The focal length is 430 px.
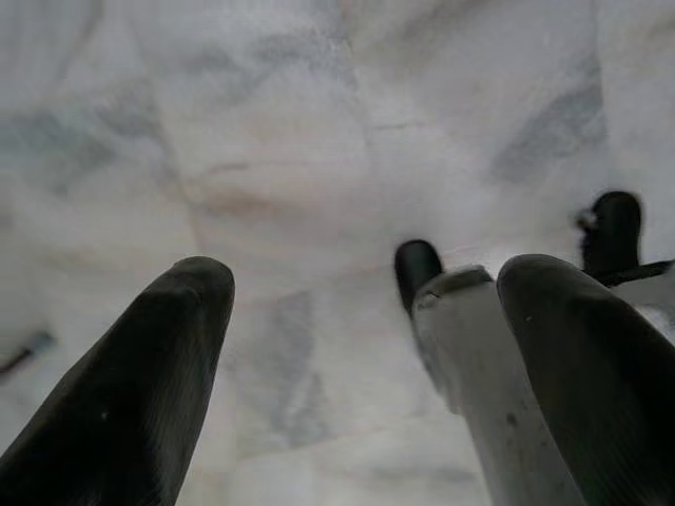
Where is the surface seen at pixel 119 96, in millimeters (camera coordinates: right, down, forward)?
(-315, -223, 606)

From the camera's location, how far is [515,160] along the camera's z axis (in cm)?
59.8

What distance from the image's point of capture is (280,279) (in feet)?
2.09

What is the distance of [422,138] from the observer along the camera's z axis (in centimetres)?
59.7

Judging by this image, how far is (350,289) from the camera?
0.64 meters

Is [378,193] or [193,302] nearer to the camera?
[193,302]

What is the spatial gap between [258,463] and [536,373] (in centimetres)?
70.0

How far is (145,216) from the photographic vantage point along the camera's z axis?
2.078ft

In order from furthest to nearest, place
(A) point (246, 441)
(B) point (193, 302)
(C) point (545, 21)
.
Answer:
(A) point (246, 441)
(C) point (545, 21)
(B) point (193, 302)

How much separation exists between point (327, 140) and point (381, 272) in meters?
0.20

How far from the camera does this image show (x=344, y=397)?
66.2 cm

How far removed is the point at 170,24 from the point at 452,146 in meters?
0.42

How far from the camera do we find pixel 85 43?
1.958 feet

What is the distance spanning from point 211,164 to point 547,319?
1.956 ft

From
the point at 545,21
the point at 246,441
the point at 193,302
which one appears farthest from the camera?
the point at 246,441

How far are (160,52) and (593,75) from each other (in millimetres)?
592

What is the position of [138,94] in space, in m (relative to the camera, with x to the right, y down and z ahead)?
(-0.287, -0.226, 0.604)

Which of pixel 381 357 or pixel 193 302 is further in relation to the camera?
pixel 381 357

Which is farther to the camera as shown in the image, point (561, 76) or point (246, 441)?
point (246, 441)

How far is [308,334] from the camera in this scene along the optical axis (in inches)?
25.53

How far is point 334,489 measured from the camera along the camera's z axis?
69.0 centimetres

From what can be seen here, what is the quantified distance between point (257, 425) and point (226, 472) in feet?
0.33

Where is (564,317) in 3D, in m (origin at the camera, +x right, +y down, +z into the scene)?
(0.040, 0.012, 0.078)
